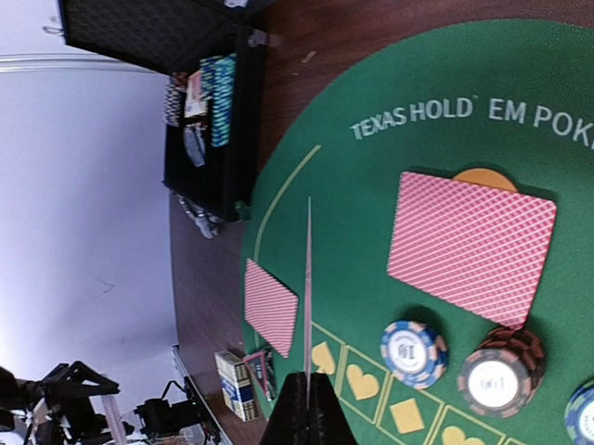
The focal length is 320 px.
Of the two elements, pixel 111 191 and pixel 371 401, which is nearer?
pixel 371 401

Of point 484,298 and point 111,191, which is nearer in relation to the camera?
point 484,298

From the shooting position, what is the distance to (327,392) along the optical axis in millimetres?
78

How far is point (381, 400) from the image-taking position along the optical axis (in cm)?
19.6

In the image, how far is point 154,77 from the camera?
1.997 feet

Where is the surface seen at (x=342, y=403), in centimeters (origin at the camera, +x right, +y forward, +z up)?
(3.4, 23.1, -15.3)

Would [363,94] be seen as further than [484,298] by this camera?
Yes

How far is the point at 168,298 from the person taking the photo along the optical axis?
744 mm

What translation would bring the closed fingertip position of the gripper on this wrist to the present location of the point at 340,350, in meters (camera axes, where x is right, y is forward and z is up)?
(0.028, 0.138, -0.047)

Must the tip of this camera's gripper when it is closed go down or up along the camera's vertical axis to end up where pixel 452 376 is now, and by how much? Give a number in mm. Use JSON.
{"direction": "down", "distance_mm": 36}

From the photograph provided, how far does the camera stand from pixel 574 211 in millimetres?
101

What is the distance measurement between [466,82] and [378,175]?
0.079 meters

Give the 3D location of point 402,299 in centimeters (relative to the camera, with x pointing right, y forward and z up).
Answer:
(6.2, 18.2, -4.9)

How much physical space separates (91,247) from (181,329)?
28.3cm

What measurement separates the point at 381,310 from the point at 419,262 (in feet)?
0.151

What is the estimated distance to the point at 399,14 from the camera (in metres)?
0.165

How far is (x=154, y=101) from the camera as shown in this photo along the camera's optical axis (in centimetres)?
62.3

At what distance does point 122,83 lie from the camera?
1.872 feet

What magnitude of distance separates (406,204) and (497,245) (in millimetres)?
59

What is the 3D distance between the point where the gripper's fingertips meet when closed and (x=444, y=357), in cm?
10.2

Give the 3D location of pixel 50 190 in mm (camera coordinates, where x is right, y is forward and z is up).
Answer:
(-541, 527, 65)

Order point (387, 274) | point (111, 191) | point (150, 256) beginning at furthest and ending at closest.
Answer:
point (150, 256), point (111, 191), point (387, 274)

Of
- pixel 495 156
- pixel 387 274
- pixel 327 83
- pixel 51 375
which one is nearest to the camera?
pixel 495 156

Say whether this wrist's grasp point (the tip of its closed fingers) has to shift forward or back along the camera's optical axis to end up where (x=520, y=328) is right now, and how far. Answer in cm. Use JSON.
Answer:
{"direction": "forward", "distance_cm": 2.8}

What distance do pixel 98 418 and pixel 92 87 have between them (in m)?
0.626

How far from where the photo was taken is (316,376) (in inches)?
3.42

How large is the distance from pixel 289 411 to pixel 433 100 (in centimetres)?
16.2
